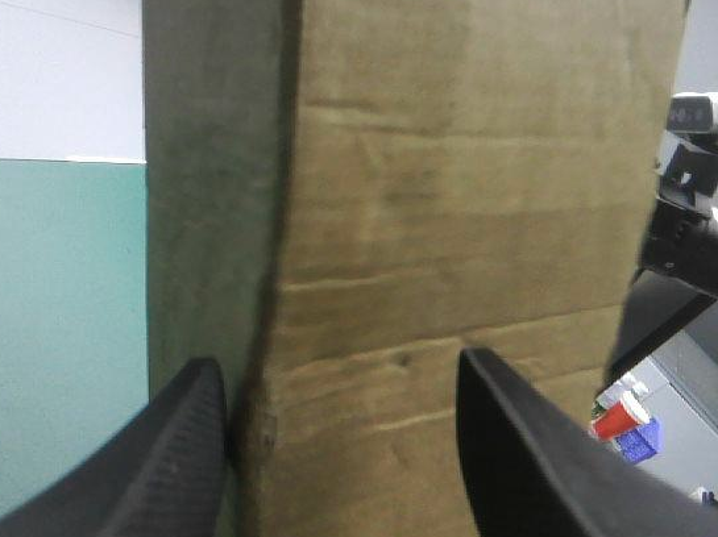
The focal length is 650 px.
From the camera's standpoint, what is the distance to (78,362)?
553 millimetres

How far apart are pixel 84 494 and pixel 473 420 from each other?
60 millimetres

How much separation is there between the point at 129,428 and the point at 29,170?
65.7 cm

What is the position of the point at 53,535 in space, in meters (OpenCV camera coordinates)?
(-0.031, 0.027, 0.067)

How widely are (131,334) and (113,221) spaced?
15.5 centimetres

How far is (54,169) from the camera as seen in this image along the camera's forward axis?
688 mm

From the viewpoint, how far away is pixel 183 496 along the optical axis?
9.3cm

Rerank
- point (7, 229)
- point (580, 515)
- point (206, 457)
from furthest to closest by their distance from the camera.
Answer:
point (7, 229) > point (206, 457) > point (580, 515)

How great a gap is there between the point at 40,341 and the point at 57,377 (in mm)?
35

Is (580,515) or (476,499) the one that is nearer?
(580,515)

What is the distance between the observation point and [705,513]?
0.07 m

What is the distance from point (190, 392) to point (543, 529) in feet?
0.17

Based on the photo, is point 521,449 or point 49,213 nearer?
point 521,449

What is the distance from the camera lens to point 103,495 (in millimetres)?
75

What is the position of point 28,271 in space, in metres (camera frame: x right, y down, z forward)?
(-0.294, 0.003, 0.575)

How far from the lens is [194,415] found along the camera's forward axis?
9.8 cm

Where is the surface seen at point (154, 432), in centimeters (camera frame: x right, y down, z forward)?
(-2.8, 2.2, 9.0)

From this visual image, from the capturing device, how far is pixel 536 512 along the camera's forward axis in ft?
0.27

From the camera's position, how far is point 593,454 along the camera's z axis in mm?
84

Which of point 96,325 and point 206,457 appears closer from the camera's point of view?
point 206,457

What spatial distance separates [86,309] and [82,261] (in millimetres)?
61

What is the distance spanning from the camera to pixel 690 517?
0.227 ft

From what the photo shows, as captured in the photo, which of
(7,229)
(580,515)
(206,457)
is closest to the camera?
(580,515)
